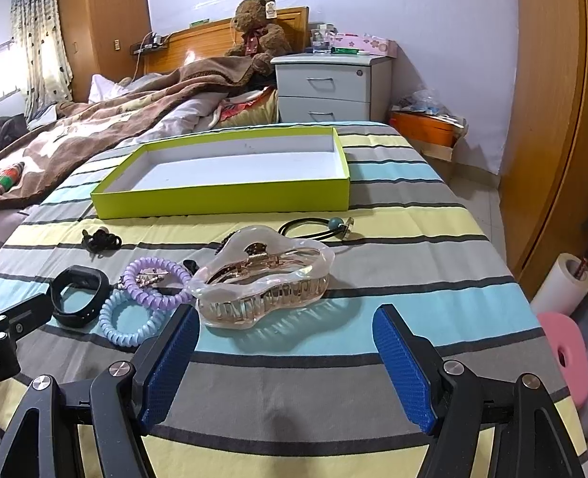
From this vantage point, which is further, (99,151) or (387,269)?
(99,151)

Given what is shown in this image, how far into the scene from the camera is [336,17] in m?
1.174

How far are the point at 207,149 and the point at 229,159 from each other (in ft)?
0.131

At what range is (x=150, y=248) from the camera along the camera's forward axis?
240 millimetres

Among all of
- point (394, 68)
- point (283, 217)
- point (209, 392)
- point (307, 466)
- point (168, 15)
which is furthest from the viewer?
point (168, 15)

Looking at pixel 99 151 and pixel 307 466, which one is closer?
pixel 307 466

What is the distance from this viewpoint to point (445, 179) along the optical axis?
117.4 centimetres

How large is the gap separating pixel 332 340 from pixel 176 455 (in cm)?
11.1

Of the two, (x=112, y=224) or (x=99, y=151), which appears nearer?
(x=112, y=224)

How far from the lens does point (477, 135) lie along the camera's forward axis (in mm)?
1176

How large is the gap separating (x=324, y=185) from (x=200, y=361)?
173 millimetres

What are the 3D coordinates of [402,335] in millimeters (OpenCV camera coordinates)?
(37, 33, 91)

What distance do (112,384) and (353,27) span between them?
1600mm

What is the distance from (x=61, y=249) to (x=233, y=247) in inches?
8.78

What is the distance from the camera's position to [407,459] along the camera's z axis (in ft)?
0.341

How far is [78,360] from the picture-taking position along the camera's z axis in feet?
0.483

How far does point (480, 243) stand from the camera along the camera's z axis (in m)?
0.220

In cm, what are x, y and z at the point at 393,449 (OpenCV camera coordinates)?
(4.9, 10.2, 11.0)

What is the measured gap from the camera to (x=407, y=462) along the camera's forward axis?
0.102m

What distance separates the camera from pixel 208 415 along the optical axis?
0.130 meters

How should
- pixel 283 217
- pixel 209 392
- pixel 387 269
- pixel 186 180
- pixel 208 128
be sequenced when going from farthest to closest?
pixel 208 128 > pixel 186 180 > pixel 283 217 > pixel 387 269 > pixel 209 392

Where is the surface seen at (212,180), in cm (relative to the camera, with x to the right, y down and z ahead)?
(-9.5, -6.9, 32.8)

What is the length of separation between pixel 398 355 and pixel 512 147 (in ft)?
4.396
